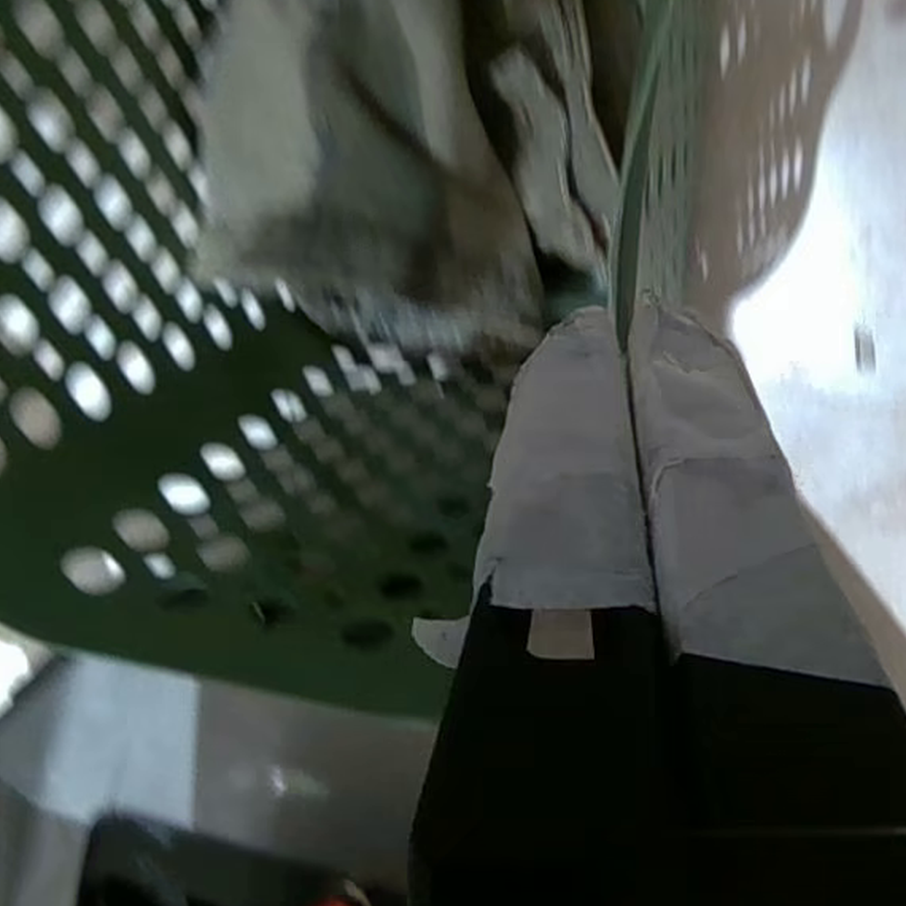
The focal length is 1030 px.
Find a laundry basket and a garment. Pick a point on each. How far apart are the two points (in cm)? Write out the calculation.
Laundry basket: at (185, 479), depth ≈ 45.9 cm
Garment: at (410, 164), depth ≈ 47.0 cm
Difference in the image plane ≈ 17.5 cm
Depth difference = 47.0 - 45.9 = 1.1 cm
Distance = sqrt(difference in the image plane^2 + depth difference^2) = sqrt(17.5^2 + 1.1^2) = 17.5 cm
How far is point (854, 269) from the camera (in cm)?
55.2
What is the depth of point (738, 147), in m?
0.549
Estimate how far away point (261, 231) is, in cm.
47.7
